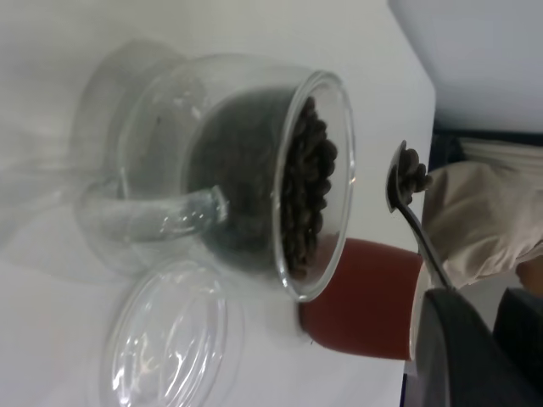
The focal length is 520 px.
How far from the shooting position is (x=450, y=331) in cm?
10.5

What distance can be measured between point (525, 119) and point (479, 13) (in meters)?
0.478

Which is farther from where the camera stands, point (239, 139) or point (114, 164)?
point (114, 164)

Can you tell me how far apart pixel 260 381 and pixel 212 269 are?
0.123m

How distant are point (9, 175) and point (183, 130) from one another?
0.252 feet

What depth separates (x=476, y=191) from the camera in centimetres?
122.4

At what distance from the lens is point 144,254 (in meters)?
0.237

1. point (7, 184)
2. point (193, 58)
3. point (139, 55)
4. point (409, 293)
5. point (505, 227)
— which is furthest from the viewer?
point (505, 227)

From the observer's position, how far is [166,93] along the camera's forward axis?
0.228m

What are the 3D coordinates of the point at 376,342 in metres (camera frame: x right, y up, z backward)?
(0.072, -0.098, -0.383)

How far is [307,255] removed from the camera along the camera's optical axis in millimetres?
213

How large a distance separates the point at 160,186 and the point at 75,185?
0.106ft

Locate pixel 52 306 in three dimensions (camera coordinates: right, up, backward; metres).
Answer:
(-0.083, -0.036, -0.194)

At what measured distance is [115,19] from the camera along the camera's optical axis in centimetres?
20.3

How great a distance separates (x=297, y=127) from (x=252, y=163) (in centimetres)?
2.6

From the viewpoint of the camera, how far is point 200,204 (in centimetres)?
15.9

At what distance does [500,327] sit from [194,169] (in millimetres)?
119

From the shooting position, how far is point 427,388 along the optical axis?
0.390 feet

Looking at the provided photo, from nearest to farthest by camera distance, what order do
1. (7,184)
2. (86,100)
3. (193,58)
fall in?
1. (7,184)
2. (86,100)
3. (193,58)

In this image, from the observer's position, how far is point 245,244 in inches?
7.04

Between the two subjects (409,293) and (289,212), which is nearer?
(289,212)

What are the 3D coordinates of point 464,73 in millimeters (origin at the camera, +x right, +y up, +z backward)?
(289, 211, -811)

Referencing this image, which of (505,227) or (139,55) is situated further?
(505,227)
